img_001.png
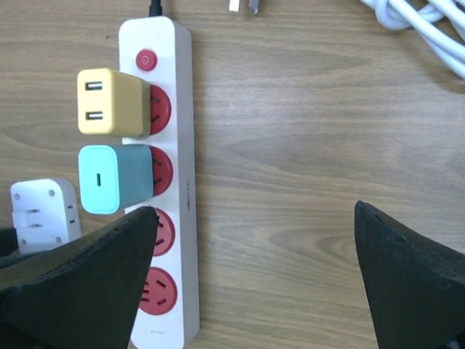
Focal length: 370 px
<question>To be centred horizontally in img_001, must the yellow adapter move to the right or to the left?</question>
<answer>right</answer>
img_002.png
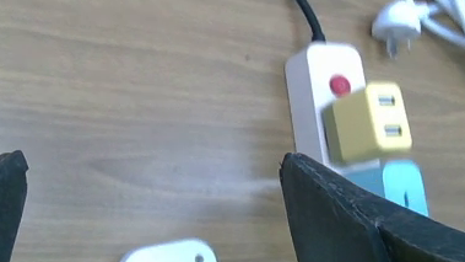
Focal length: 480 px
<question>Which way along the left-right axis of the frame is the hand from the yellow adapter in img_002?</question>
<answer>left</answer>
